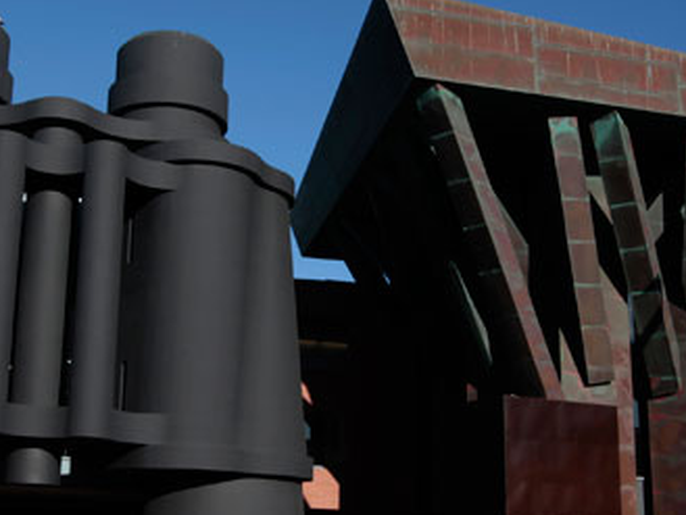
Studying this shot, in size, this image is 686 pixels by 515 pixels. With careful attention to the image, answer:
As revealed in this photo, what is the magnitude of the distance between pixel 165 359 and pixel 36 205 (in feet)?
16.0

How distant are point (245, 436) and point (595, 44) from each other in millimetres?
13838

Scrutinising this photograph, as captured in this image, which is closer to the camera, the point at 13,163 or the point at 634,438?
the point at 13,163

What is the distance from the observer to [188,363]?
23.6 m

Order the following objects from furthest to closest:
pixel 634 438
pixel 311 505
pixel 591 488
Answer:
pixel 311 505
pixel 634 438
pixel 591 488

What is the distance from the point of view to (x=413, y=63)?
25958mm

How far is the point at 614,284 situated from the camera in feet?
95.9

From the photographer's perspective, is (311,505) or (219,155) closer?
(219,155)

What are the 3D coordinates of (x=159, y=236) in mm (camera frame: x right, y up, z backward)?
(-4488, 504, -24668)

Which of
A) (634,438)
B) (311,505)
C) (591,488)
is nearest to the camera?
(591,488)

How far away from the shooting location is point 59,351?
23.3 metres

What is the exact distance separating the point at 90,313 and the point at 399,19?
10.6 metres

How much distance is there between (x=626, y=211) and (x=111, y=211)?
13.4 m

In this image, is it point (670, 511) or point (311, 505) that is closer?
point (670, 511)

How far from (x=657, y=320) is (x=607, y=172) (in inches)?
162

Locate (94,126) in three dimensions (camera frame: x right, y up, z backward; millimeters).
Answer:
(-6071, 3197, -24764)

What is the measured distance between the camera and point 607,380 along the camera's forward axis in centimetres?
2607

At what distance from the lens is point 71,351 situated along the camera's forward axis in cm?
2318

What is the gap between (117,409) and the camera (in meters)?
23.8

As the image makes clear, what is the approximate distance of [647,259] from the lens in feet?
89.8

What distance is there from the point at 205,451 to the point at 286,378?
322 centimetres

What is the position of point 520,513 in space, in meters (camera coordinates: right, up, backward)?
(3.85, -5.60, -22.20)

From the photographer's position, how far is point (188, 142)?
2518cm
